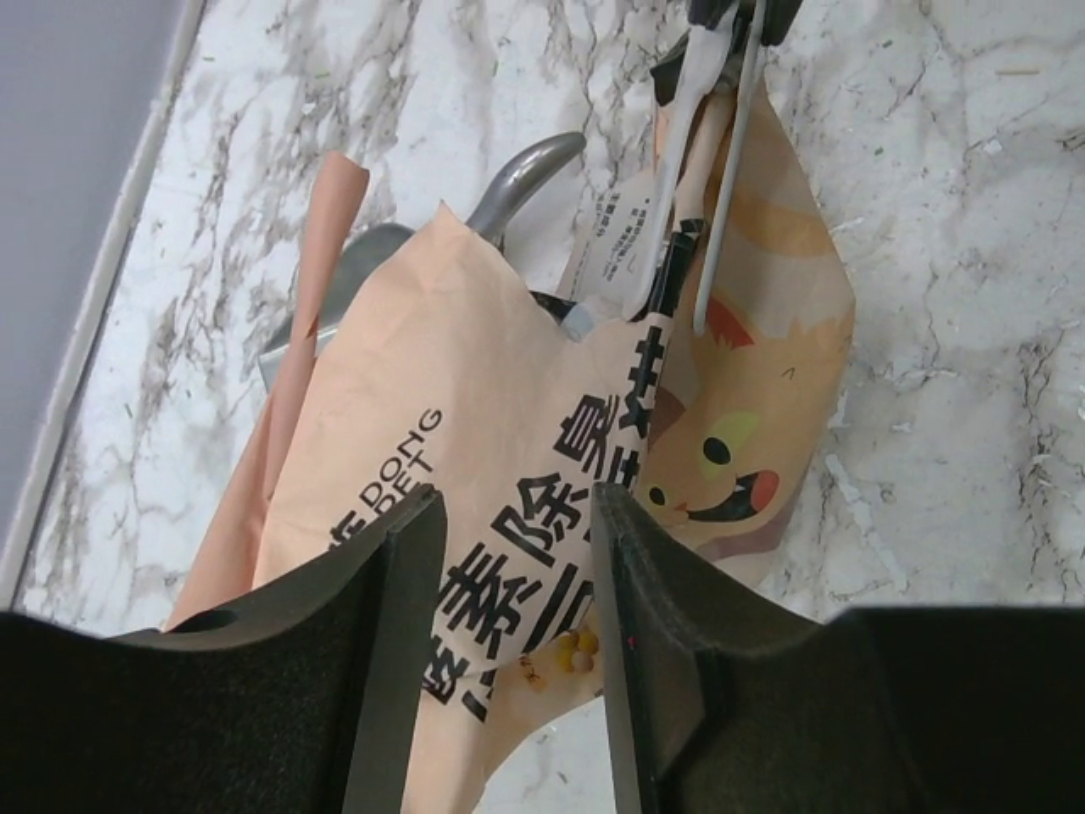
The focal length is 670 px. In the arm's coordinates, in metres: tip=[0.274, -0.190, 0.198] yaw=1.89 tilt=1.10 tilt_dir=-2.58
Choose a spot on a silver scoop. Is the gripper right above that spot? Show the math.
Silver scoop: at (536, 165)
Spot straight below the gripper: (560, 502)
Gap right in the image: about -0.057 m
Gap up in the image: about 0.164 m
Image right, in the arm's axes = (cos(yaw), sin(yaw)) = (cos(1.89), sin(1.89)) = (-0.314, 0.949)
Image up, in the arm's axes = (-sin(yaw), cos(yaw)) = (-0.949, -0.314)
Move = gap right * image right + gap up * image up = -0.057 * (-0.314, 0.949) + 0.164 * (-0.949, -0.314) = (-0.138, -0.106) m
Goal = tip + move = (0.274, -0.190) + (-0.138, -0.106) = (0.136, -0.296) m
Length of the move = sqrt((-0.138)^2 + (-0.106)^2) = 0.174 m
Lined up (within 0.02 m)? 0.174 >= 0.02, so no
